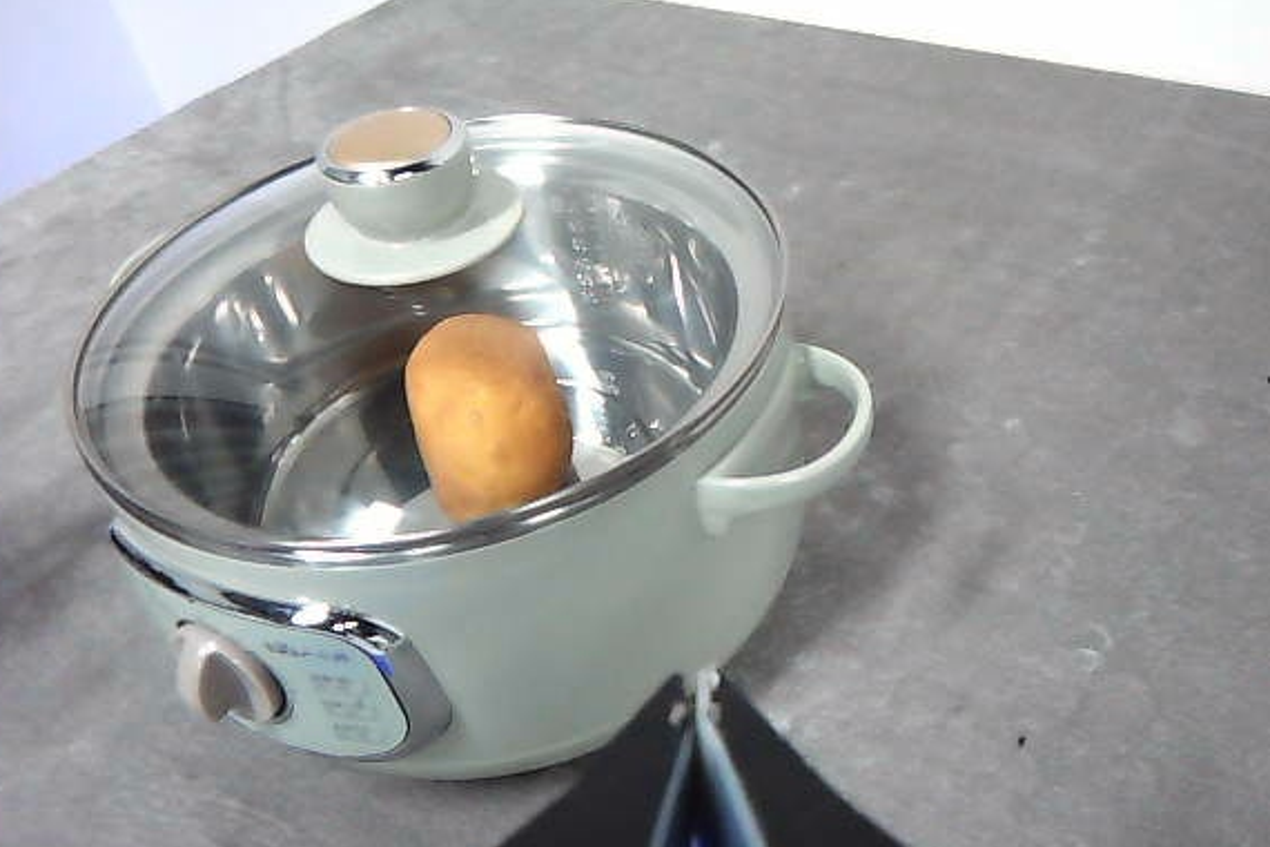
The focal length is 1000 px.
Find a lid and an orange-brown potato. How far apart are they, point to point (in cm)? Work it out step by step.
Lid: pixel (241, 406), depth ≈ 38.0 cm
Orange-brown potato: pixel (484, 395), depth ≈ 34.8 cm
Gap in the image plane ≈ 9.8 cm
Depth gap = 38.0 - 34.8 = 3.2 cm
Distance = √(gap in the image plane² + depth gap²) = √(9.8² + 3.2²) = 10.3 cm
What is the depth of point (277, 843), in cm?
36.0
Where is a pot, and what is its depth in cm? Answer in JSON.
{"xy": [384, 636], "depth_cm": 28.0}
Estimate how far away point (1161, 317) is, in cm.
50.6
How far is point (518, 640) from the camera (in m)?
0.294
